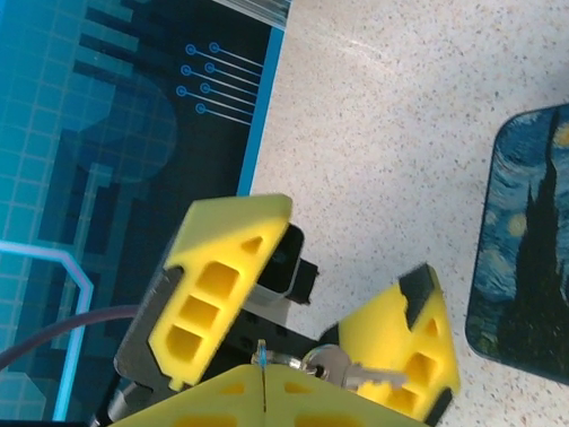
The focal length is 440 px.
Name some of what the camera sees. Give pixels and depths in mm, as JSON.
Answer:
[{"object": "silver key", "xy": [361, 375], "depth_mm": 155}, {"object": "swirly dark-blue tin", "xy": [562, 276], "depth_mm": 202}]

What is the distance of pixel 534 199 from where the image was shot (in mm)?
221

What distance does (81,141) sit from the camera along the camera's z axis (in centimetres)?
67.3

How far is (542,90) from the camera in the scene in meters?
0.32

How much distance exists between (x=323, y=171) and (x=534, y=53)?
25.8 cm

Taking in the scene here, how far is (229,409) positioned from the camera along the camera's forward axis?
0.07m

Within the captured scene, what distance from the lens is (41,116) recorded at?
64.6 cm

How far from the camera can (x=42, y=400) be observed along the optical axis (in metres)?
0.65

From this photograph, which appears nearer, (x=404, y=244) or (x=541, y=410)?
(x=541, y=410)

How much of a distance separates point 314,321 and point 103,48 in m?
0.53

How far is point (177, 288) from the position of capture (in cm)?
12.8

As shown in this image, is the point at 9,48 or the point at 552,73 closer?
the point at 552,73

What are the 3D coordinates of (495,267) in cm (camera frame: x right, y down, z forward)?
(10.8, 2.8, 23.1)

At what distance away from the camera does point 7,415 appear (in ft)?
2.06

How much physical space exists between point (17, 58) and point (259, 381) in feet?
2.37

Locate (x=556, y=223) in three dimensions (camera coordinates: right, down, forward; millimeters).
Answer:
(125, 5, 210)

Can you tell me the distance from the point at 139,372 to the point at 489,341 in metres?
0.17

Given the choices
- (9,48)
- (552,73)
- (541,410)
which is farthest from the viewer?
(9,48)
